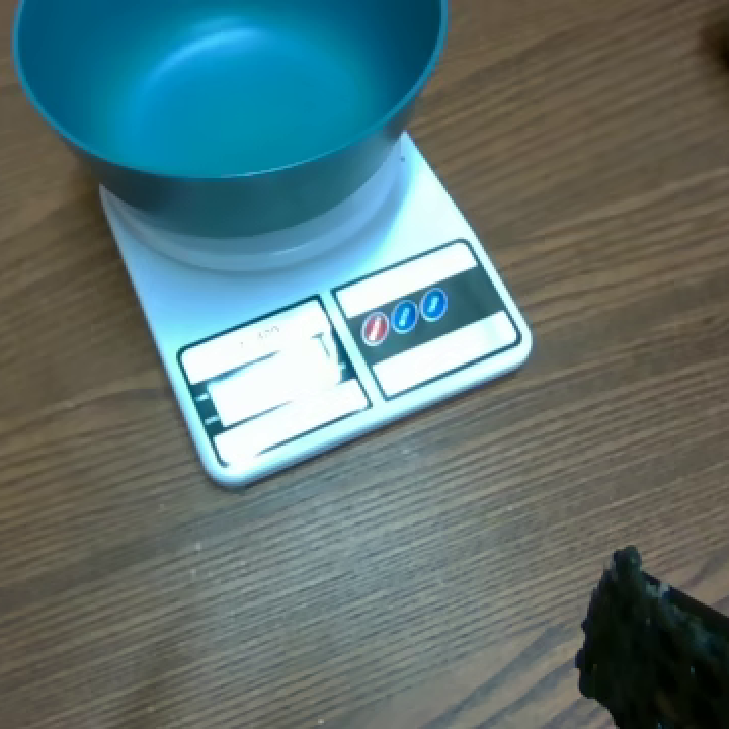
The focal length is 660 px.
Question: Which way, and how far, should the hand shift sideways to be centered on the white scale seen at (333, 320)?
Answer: Looks like 0.020 meters to the right.

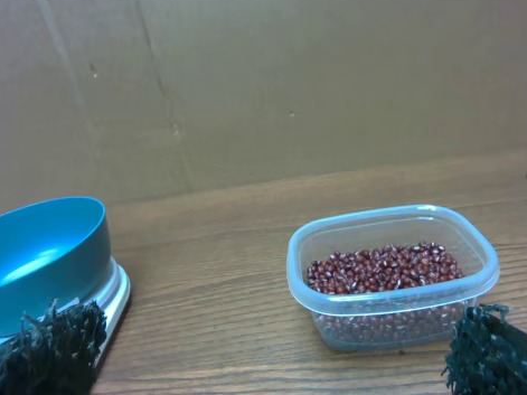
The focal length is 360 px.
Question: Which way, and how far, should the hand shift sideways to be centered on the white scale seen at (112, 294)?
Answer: Looks like 0.175 meters to the left.

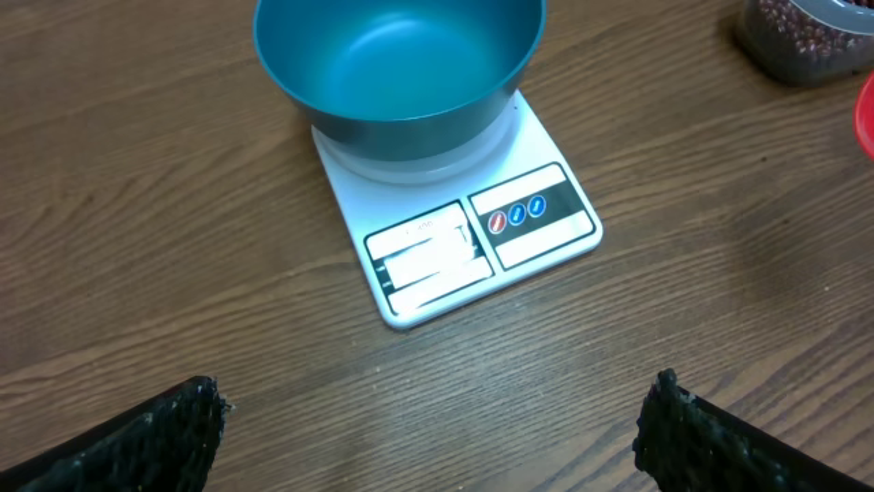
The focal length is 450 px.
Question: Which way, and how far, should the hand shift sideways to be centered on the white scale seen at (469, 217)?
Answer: Looks like 0.020 meters to the right.

